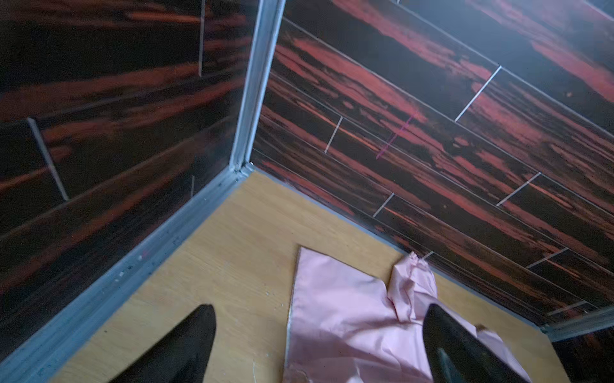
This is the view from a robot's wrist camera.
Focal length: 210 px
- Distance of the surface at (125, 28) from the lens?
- 9.3 inches
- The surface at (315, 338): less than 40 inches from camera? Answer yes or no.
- Yes
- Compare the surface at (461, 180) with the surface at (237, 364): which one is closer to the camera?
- The surface at (237, 364)
